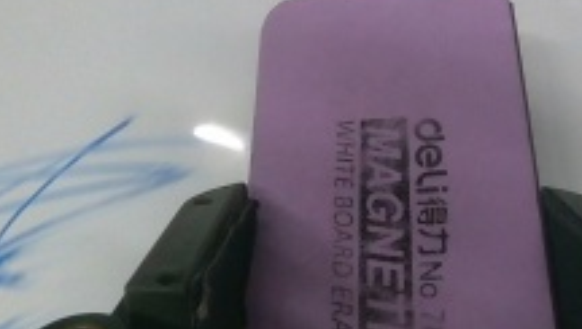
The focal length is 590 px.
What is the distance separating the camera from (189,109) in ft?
0.507

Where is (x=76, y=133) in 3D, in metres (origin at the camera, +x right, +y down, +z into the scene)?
(-0.056, -0.008, 0.160)

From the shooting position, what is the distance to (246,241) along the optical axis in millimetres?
85

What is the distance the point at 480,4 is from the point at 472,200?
0.035 meters

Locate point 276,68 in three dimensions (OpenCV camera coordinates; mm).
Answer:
(-2, -16, 101)

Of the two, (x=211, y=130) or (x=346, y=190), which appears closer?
(x=346, y=190)

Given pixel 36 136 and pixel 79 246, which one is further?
pixel 36 136

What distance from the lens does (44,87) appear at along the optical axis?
0.171 metres

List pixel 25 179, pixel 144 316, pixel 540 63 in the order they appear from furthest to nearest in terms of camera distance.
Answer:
pixel 25 179
pixel 540 63
pixel 144 316

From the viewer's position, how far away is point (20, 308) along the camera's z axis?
5.51 inches

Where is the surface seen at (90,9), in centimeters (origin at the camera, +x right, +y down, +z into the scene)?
(-5.9, -4.6, 18.1)

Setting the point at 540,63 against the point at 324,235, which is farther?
the point at 540,63

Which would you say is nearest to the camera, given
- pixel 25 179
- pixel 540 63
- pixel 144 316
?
pixel 144 316

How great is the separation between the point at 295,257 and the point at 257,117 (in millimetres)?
25

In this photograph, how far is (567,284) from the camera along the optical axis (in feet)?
0.250

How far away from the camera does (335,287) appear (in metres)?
0.082

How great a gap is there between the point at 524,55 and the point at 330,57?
0.062 metres

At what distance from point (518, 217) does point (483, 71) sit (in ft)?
0.081

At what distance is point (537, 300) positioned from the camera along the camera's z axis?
2.96 inches

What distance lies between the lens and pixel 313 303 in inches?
3.21

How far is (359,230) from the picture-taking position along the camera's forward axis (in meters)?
0.084

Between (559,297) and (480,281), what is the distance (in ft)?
0.038
